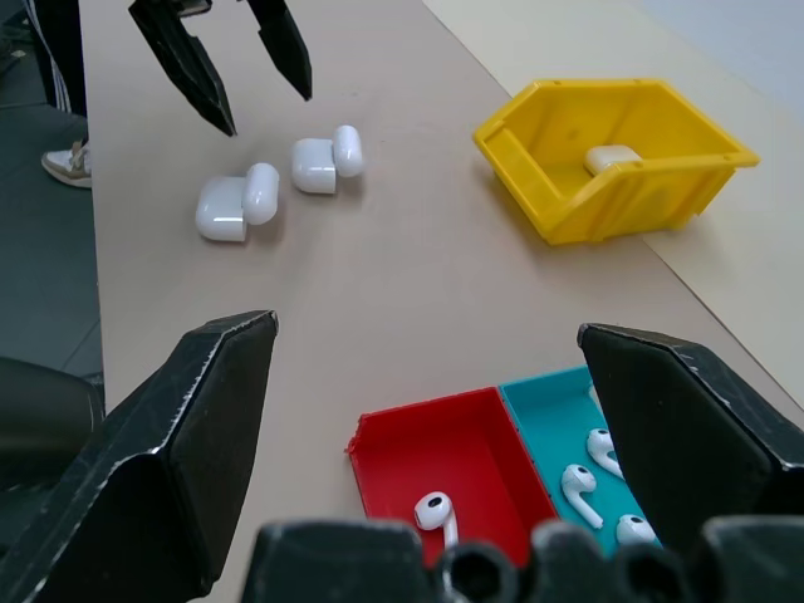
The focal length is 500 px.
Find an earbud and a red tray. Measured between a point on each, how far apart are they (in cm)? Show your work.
Earbud: pixel (579, 480), depth ≈ 23.6 cm
Red tray: pixel (456, 445), depth ≈ 24.9 cm
Offset across the image ≈ 5.9 cm
Depth offset = 24.9 - 23.6 = 1.3 cm
Total distance = sqrt(offset across the image^2 + depth offset^2) = sqrt(5.9^2 + 1.3^2) = 6.0 cm
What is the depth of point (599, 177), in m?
0.329
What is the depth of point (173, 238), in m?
0.313
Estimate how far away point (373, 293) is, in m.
0.310
